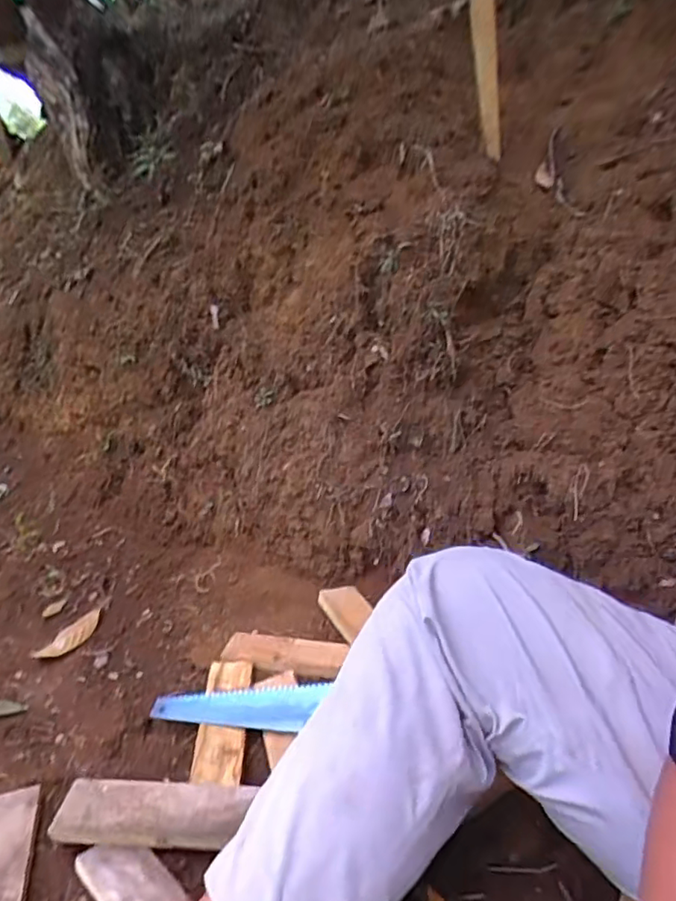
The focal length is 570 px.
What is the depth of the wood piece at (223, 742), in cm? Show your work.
Edge pixels: (230, 661), (214, 784)
Real size ~ 16.5 cm
Size in the image = sqrt((230 - 214)**2 + (784 - 661)**2) = 124 px
Distance from the camera = focal length * real size / size in the image = 570 * 16.5 / 124 = 75.8 cm
